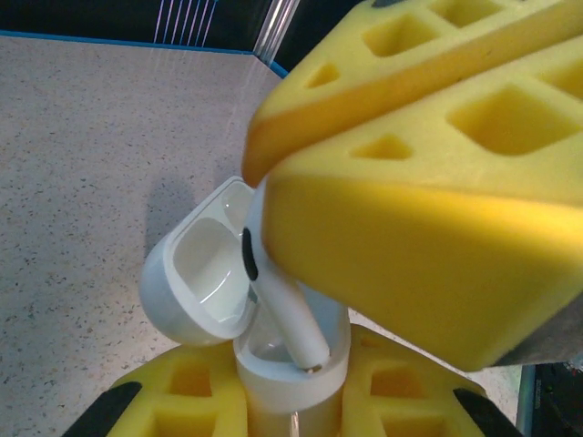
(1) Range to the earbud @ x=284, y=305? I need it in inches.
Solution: The camera is 2.1 inches from the earbud @ x=284, y=305.
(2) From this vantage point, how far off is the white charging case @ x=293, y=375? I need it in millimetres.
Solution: The depth is 56 millimetres.
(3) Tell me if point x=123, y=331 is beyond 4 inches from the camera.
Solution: Yep
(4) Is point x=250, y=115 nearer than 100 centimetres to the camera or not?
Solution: Yep
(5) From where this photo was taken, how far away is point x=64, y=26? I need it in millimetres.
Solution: 500 millimetres.
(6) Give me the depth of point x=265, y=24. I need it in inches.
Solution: Close to 30.5 inches.
